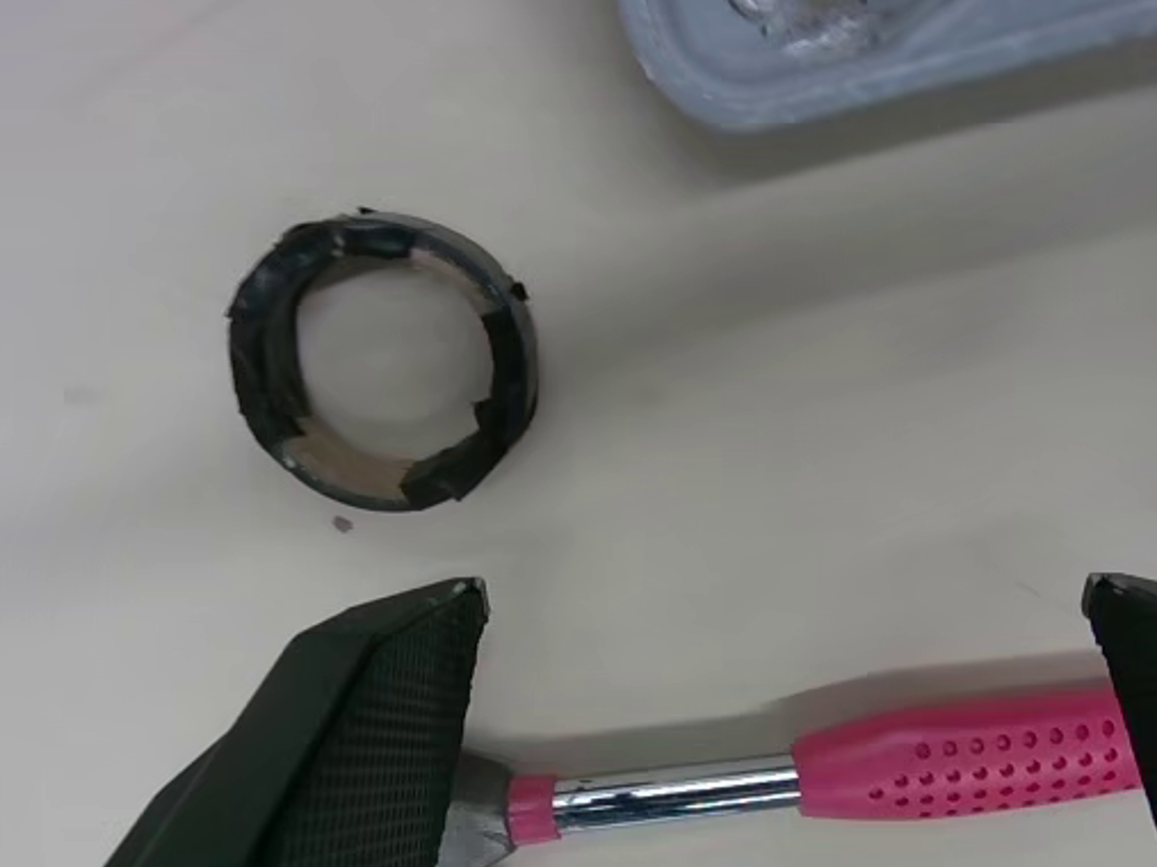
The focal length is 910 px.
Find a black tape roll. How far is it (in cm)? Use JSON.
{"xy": [352, 477], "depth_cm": 14.2}
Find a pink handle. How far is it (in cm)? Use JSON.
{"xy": [1048, 747], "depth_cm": 16.4}
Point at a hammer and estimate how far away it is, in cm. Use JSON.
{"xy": [961, 758], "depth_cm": 16.5}
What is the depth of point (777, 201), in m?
0.13
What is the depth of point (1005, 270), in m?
0.14
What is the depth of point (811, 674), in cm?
17.4
